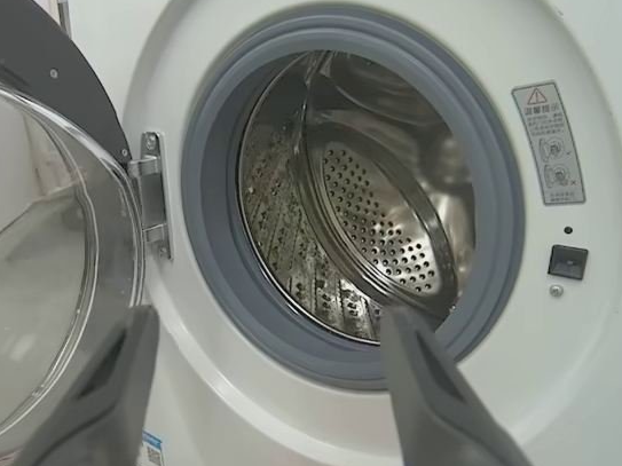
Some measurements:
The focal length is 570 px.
The distance from the camera to the drum at (367, 211) is 0.831 m.
Of the spot at pixel (434, 17) and the spot at pixel (266, 341), the one in front from the camera's view is the spot at pixel (434, 17).
The z-distance from the camera to the spot at pixel (385, 211) is 0.829 m.
Looking through the camera, the spot at pixel (344, 388) is about 0.538 m away.
In camera coordinates, the spot at pixel (566, 145) has a depth of 0.376 m.
The z-distance from the camera to the spot at pixel (348, 413) is 0.540 m.
